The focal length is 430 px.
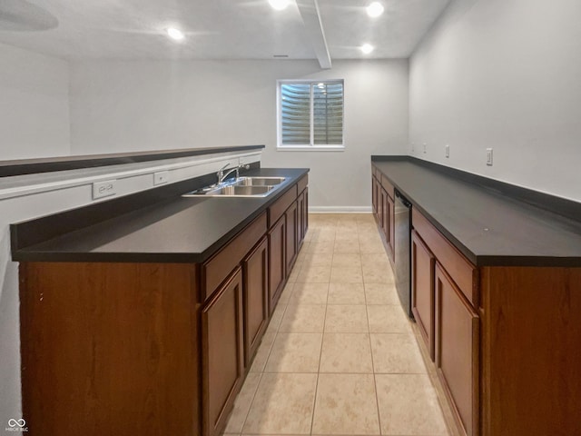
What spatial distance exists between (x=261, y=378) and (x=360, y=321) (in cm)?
92

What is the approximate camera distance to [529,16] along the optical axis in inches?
88.1

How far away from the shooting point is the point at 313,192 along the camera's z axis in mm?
6957

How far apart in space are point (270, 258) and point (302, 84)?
499 cm

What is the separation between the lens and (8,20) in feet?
16.0

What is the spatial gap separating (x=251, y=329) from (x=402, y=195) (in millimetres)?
1472

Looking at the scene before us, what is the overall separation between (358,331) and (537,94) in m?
1.64

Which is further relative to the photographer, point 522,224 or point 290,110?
point 290,110

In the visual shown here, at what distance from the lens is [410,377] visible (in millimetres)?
2090

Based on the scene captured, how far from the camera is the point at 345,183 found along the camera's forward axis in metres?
6.88

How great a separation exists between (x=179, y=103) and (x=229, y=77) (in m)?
0.91

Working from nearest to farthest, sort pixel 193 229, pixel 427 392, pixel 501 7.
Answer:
pixel 193 229, pixel 427 392, pixel 501 7

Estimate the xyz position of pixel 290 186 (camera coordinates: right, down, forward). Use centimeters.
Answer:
(0, -25, 343)

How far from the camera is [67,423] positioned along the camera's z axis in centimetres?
136

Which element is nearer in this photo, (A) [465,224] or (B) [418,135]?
(A) [465,224]

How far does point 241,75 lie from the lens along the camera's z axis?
6766mm

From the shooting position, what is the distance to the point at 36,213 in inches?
54.0

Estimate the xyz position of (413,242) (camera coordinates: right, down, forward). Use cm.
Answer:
(72, 15, 250)

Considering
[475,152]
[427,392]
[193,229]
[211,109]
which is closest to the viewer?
[193,229]

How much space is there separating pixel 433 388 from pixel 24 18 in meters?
5.48

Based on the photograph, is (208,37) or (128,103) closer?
(208,37)

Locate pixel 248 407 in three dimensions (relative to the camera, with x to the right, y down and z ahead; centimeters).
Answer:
(-19, 83, 188)

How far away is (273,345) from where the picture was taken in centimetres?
246
